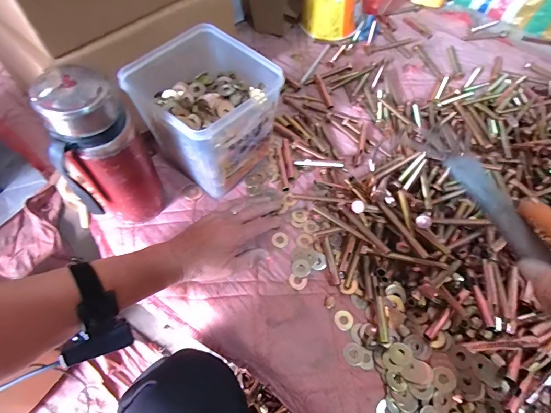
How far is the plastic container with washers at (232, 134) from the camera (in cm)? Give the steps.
Edge pixels: (144, 54), (255, 166)
Actual span ≈ 22.9 cm
Span in the image = √((255 − 144)² + (166 − 54)²) = 158 px
Focal length ≈ 300 px
Distance from the camera = focal length × actual span / span in the image = 300 × 22.9 / 158 = 43.5 cm
